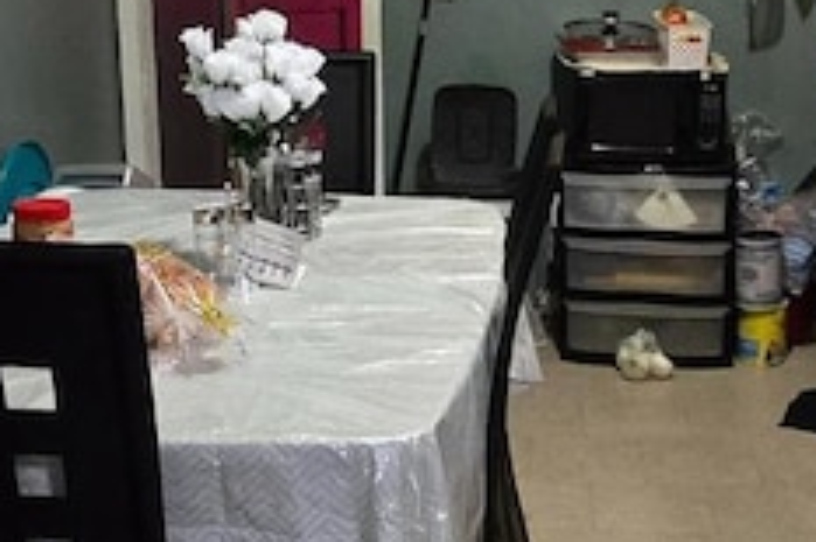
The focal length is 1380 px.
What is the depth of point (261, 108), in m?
2.395
